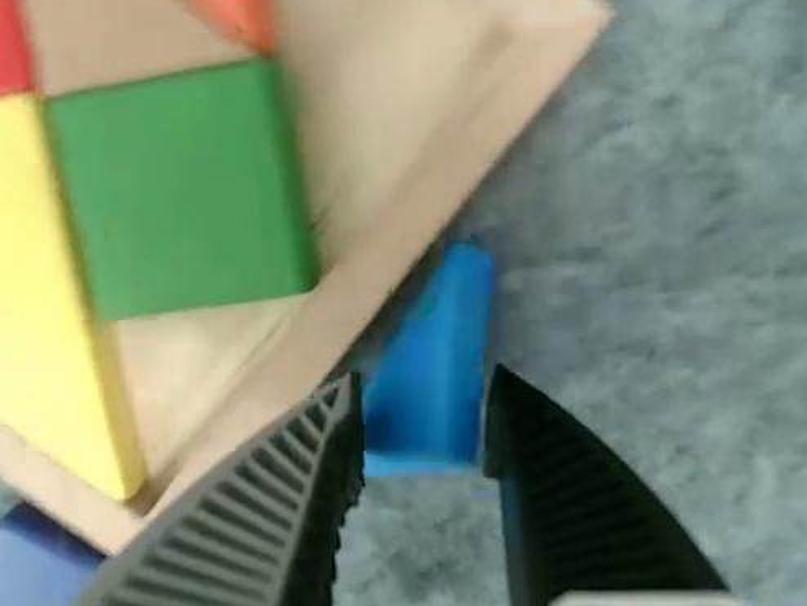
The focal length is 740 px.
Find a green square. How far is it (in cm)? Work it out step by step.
Pixel: (180, 170)
Edge pixels: (72, 214), (300, 171)
Size in the image = sqrt((300 - 72)^2 + (214 - 171)^2) = 232 px
Actual size: about 3.8 cm
Depth = focal length * actual size / size in the image = 740 * 3.8 / 232 = 12.1 cm
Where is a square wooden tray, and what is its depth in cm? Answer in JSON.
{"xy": [432, 25], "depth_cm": 11.4}
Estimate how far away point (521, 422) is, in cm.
11.1
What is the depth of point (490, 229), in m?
0.124
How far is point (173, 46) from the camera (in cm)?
11.2
